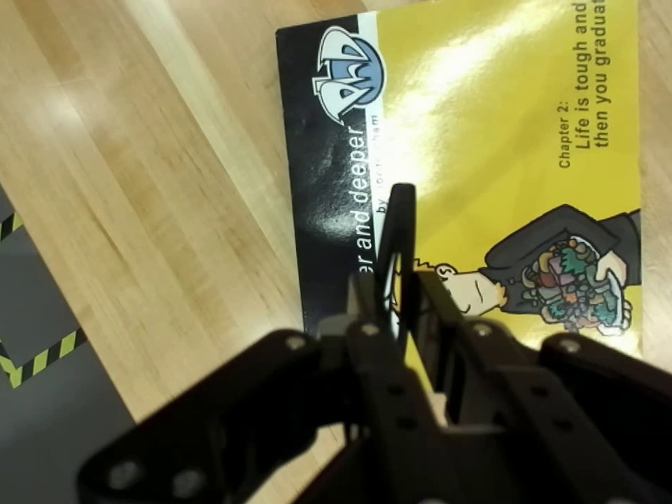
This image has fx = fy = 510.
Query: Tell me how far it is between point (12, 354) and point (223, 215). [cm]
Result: 175.1 centimeters
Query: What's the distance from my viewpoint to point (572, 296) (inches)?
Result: 11.5 inches
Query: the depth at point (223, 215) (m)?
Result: 0.355 meters
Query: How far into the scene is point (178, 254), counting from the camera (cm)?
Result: 36.9 centimeters
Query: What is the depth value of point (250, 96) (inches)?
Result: 13.3 inches
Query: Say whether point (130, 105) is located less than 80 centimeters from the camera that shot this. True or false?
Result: true
